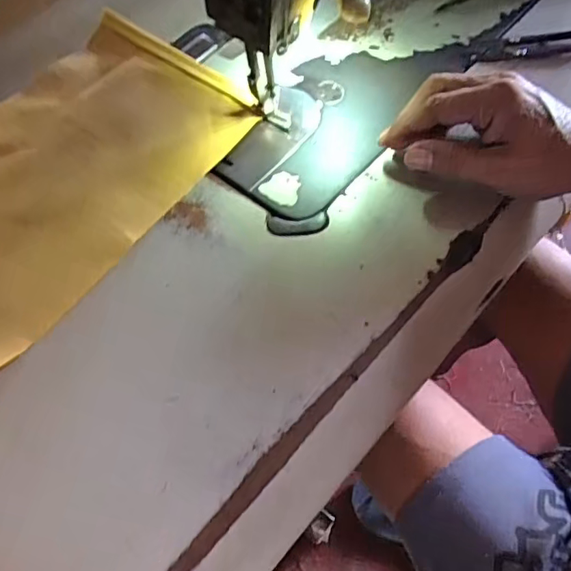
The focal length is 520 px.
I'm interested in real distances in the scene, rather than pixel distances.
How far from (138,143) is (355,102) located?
171mm

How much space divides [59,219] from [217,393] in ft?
0.586

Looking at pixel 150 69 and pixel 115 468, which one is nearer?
pixel 115 468

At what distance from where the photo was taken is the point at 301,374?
1.029 feet

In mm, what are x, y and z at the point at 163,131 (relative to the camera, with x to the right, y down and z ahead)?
(-92, -117, 425)

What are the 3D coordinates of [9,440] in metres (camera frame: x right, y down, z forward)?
(-0.158, 0.091, 0.310)

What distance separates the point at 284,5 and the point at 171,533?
1.015 ft

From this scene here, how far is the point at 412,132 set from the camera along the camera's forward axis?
35.8cm

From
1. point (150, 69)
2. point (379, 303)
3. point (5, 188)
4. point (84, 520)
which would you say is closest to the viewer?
point (84, 520)

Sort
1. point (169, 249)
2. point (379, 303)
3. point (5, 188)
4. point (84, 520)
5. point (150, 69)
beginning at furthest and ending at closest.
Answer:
point (150, 69) → point (5, 188) → point (169, 249) → point (379, 303) → point (84, 520)

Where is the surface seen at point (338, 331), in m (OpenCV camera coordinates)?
(0.035, 0.030, 0.327)

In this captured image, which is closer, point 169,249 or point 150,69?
point 169,249

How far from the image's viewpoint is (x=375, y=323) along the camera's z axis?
328mm

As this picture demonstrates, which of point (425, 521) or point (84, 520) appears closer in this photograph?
point (84, 520)

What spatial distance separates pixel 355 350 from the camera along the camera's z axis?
0.321 m

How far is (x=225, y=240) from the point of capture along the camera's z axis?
36.6cm

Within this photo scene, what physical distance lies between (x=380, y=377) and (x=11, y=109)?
1.171 feet

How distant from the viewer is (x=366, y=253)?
354 mm

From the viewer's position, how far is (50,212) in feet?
1.282

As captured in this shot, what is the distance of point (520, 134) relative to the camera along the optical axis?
0.321 meters

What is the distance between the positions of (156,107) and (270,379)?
246mm

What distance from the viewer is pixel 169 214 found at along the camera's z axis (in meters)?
0.381

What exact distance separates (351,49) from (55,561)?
43.5 cm
